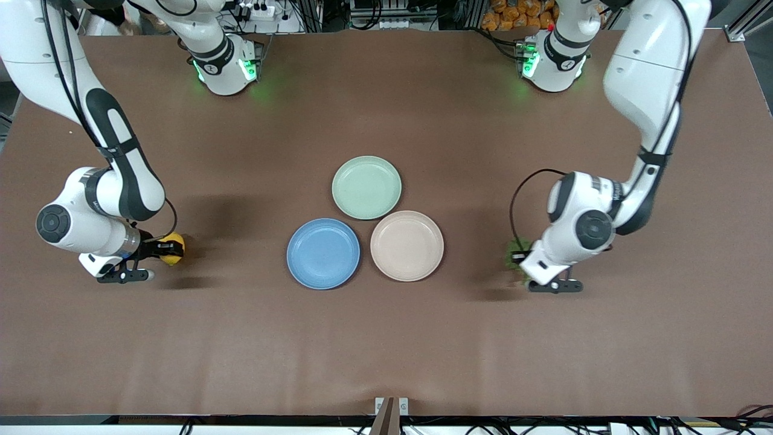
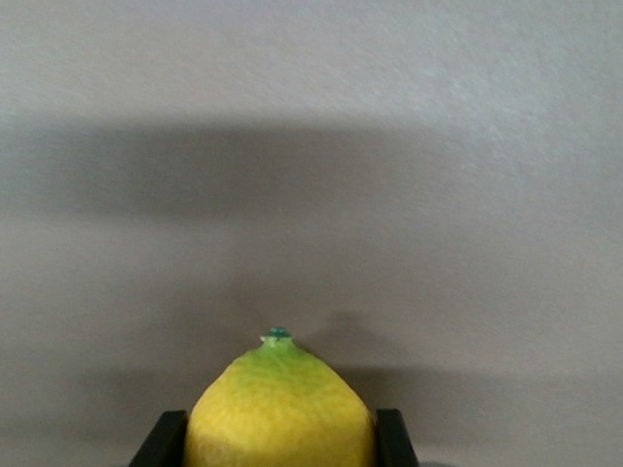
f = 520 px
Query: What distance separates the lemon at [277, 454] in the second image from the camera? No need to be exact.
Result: Estimated at 12 centimeters.
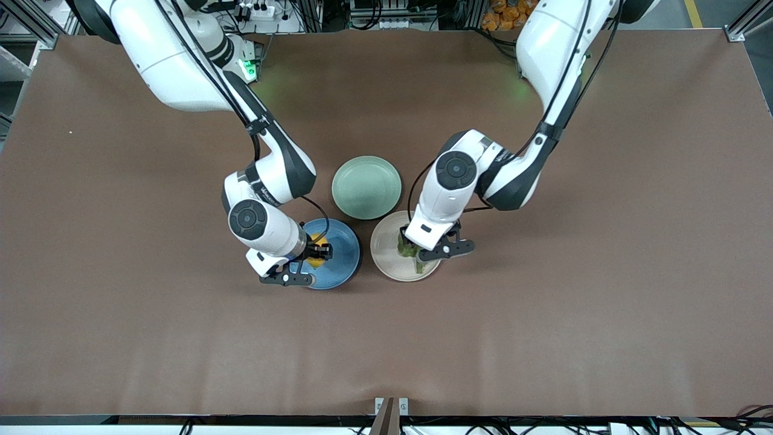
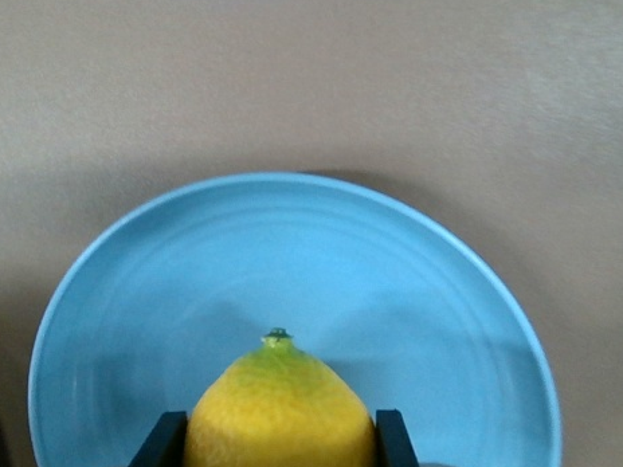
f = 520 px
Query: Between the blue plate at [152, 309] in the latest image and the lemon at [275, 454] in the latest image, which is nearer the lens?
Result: The lemon sits closer.
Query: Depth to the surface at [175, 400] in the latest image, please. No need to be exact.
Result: I'd estimate 21 centimeters.
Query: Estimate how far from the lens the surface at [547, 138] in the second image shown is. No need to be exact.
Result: I'd estimate 15 centimeters.
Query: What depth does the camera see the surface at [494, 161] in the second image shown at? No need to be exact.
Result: Roughly 15 centimeters.
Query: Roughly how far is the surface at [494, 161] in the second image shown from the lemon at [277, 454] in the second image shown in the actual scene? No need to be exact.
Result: 10 centimeters or so.
